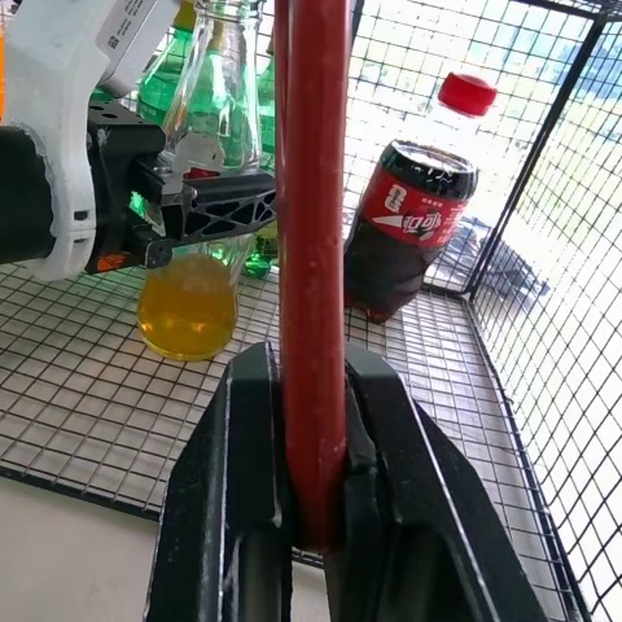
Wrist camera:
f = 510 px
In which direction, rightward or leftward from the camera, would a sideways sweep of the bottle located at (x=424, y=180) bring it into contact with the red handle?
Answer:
Leftward.
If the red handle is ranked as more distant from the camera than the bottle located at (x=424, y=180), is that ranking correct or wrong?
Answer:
Wrong.
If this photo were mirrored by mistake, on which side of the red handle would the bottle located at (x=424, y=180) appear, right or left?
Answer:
Left.
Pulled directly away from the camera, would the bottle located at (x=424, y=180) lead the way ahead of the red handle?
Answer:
Yes.
